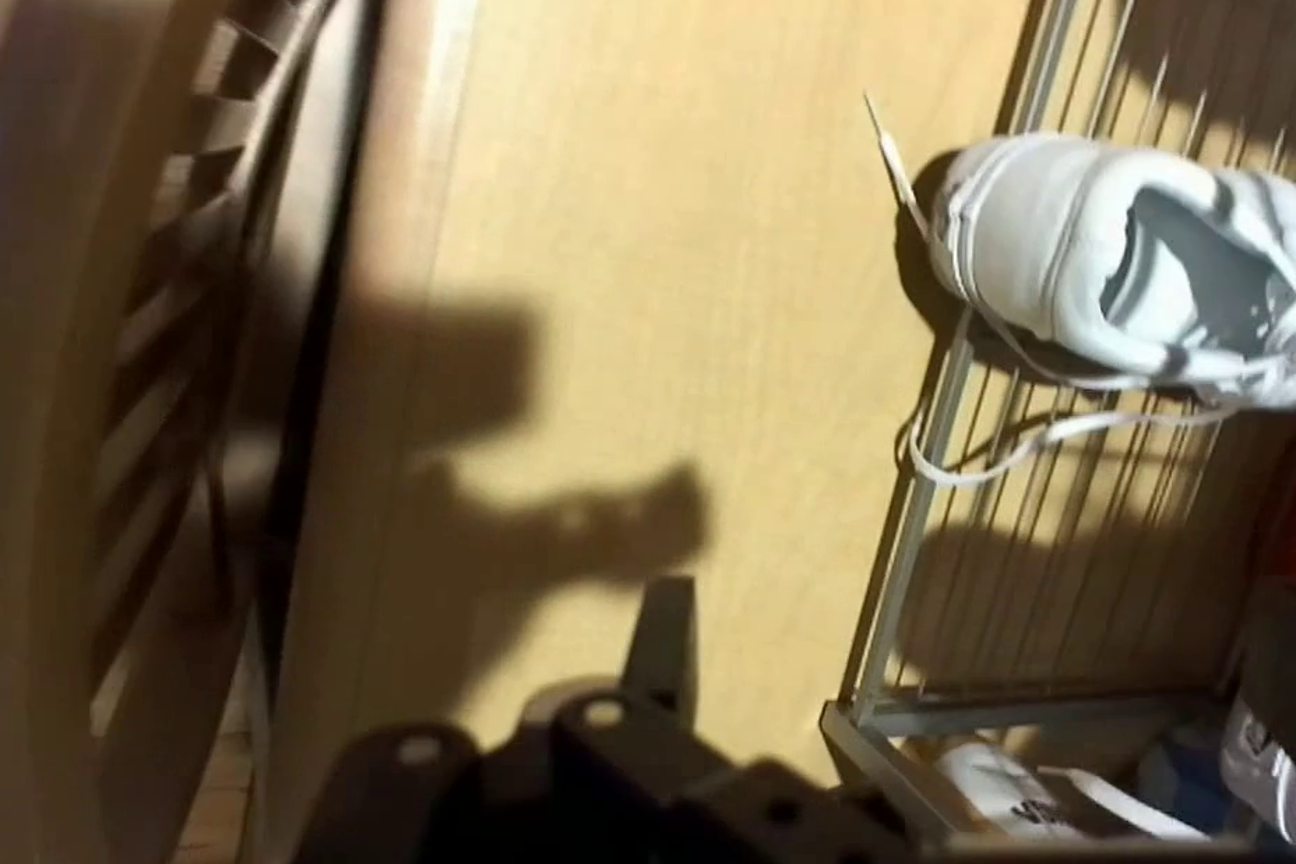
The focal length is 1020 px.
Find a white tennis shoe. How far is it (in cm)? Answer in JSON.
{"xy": [1162, 275], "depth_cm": 41.7}
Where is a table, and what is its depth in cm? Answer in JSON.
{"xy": [701, 275], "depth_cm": 41.8}
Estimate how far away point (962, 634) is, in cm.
56.6
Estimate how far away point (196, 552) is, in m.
0.555
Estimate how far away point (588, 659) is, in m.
0.458
